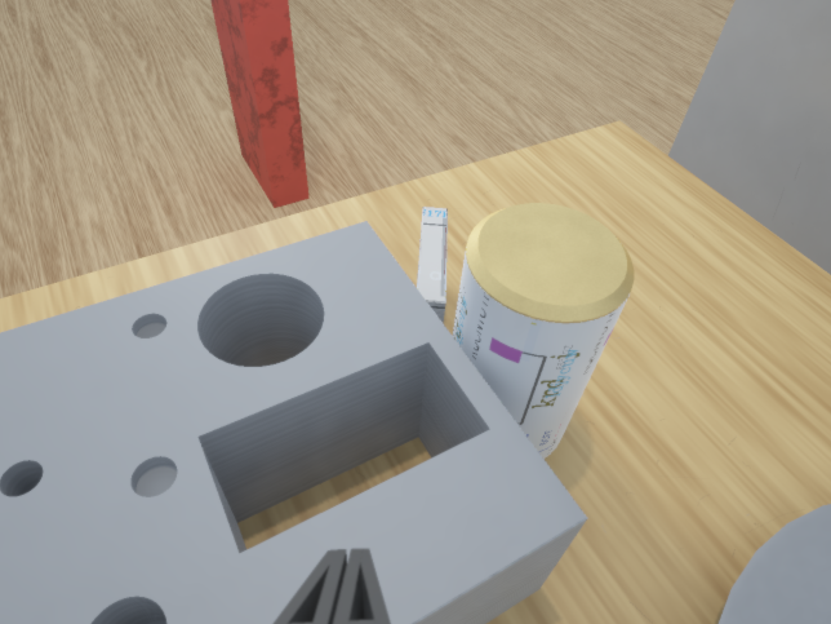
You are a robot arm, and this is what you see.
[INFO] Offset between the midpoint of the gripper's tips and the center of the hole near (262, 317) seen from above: 13.6 centimeters
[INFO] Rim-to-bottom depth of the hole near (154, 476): 0.6 centimeters
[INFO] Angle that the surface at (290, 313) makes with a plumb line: 0 degrees
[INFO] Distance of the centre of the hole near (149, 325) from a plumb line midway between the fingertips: 15.3 centimeters
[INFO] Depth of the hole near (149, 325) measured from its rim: 0.6 centimeters
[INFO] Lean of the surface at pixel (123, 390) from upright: 90 degrees
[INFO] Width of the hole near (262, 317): 5.2 centimeters
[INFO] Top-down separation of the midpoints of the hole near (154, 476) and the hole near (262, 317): 7.6 centimeters
